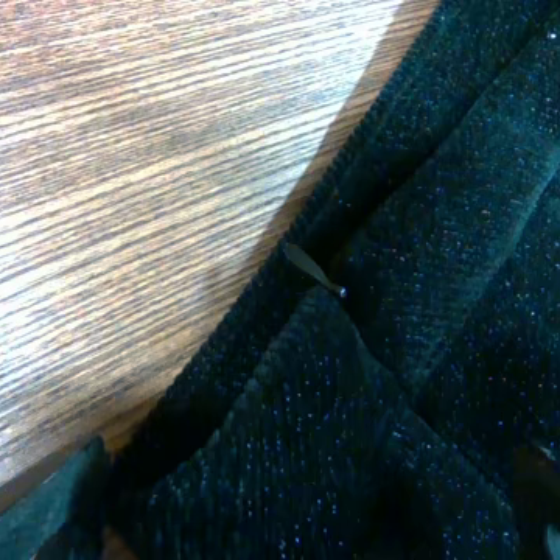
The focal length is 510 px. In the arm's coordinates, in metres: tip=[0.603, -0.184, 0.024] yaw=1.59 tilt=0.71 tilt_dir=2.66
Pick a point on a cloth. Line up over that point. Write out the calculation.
Cloth: pixel (554, 223)
Spot straight below the gripper: (282, 445)
Gap right in the image ≈ 0.089 m
Gap up in the image ≈ 0.061 m
Image right, in the arm's axes = (cos(yaw), sin(yaw)) = (cos(1.59), sin(1.59)) = (-0.019, 1.000)
Image up, in the arm's axes = (-sin(yaw), cos(yaw)) = (-1.000, -0.019)
Move = gap right × image right + gap up × image up = 0.089 × (-0.019, 1.000) + 0.061 × (-1.000, -0.019) = (-0.063, 0.088) m
New position = tip + move = (0.603, -0.184) + (-0.063, 0.088) = (0.540, -0.096) m
Distance to move = √((-0.063)² + 0.088²) = 0.108 m
Lined up to begin with (within 0.02 m)? 0.108 ≥ 0.02, so no
